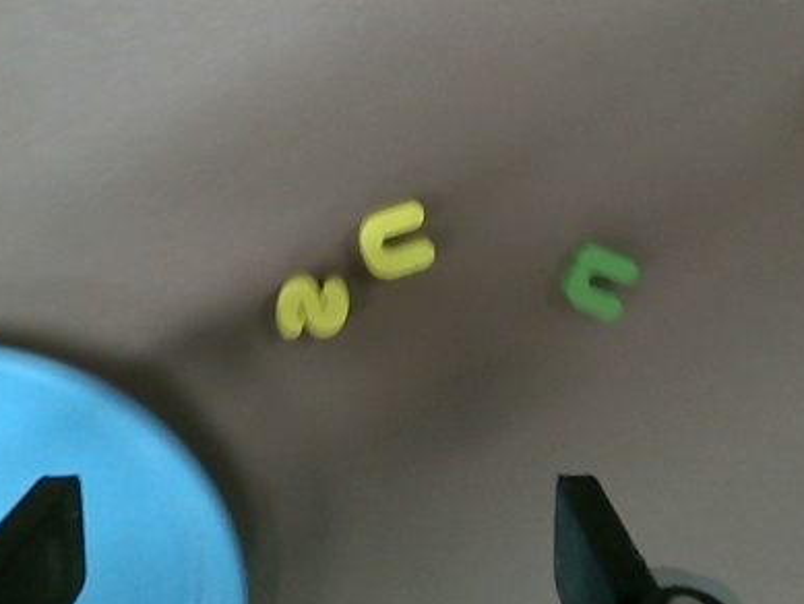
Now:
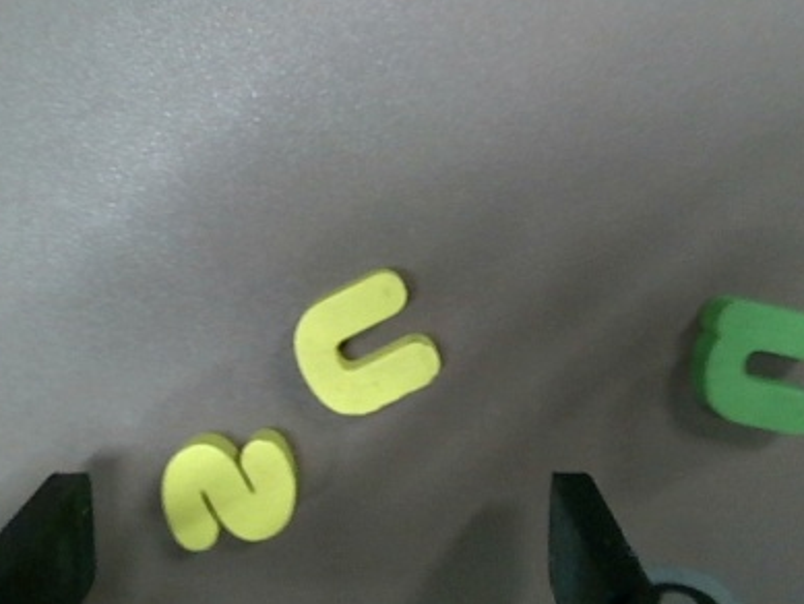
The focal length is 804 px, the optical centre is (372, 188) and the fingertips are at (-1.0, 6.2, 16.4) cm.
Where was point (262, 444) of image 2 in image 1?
[333, 284]
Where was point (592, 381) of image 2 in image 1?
[511, 276]
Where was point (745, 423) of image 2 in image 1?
[584, 311]
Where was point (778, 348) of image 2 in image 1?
[607, 274]
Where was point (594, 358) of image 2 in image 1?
[514, 264]
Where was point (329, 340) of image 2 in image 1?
[378, 237]
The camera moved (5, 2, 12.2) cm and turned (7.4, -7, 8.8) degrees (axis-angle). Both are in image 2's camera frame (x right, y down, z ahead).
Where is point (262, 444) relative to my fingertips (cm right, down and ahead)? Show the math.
In image 1: (333, 284)
Lens distortion: small
Without the rotation = (333, 284) rotated by (-7.4, 7, -8.8) degrees = (455, 389)
Shift in x = 455 − 262 = 193 px
Pixels from centre = 455 − 372 = 83 px
Depth = (focal length × move right − pixels from centre × move ahead) / shift = (804 × 5 − 83 × 12.2) / 193 = (4020 − 1012.6) / 193 = 3007.4 / 193 = 15.6 cm
Right of the camera = (x − centre x) × depth / focal length = (262 − 372) × 15.6 / 804 = -2.1 cm
Down from the camera = (y − centre y) × depth / focal length = (444 − 188) × 15.6 / 804 = 5.0 cm
From the fingertips = (right, down, depth) − fingertips = (-2.1, 5.0, 15.6) − (-1.0, 6.2, 16.4) = (-1.1, -1.2, -0.8) cm
Between the fingers? maybe
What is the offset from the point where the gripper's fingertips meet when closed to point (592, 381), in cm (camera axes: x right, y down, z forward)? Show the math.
In image 1: (511, 276)
Lens distortion: small
Without the rotation = (511, 276) rotated by (-7.4, 7, -8.8) degrees = (640, 356)
Shift in x = 640 − 592 = 48 px
Pixels from centre = 640 − 372 = 268 px
Depth = (focal length × move right − pixels from centre × move ahead) / shift = (804 × 5 − 268 × 12.2) / 48 = (4020 − 3269.6) / 48 = 750.4 / 48 = 15.6 cm
Right of the camera = (x − centre x) × depth / focal length = (592 − 372) × 15.6 / 804 = 4.3 cm
Down from the camera = (y − centre y) × depth / focal length = (381 − 188) × 15.6 / 804 = 3.7 cm
From the fingertips = (right, down, depth) − fingertips = (4.3, 3.7, 15.6) − (-1.0, 6.2, 16.4) = (5.3, -2.5, -0.8) cm
Between the fingers? no
